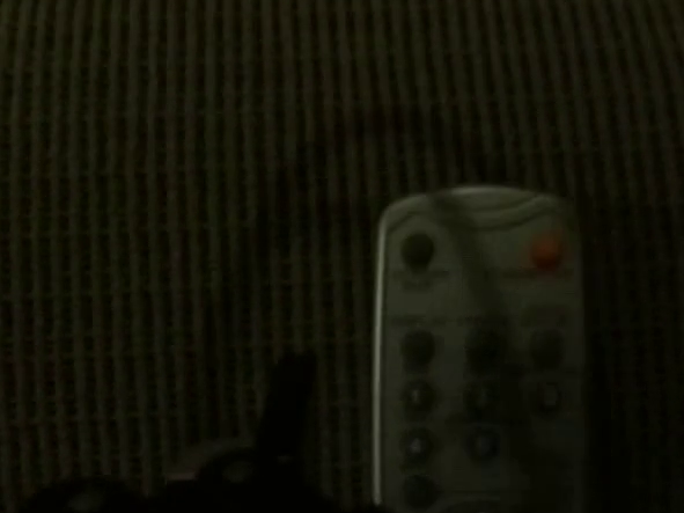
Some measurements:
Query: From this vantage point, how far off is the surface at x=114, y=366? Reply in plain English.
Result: About 208 mm from the camera.
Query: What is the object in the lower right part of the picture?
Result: A remote control
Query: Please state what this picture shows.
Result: The picture shows a grey remote control with dark buttons and one orange-red button, lying on a ribbed fabric-like surface in dim light.
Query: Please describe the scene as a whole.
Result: The scene is very dark and somewhat blurry, with a ribbed, textile-like surface filling the background. A pale grey remote control with several dark round buttons and an orange-red one lies on the right, extending past the bottom edge. Dark shapes, probably part of the gripper, are visible at the lower left.
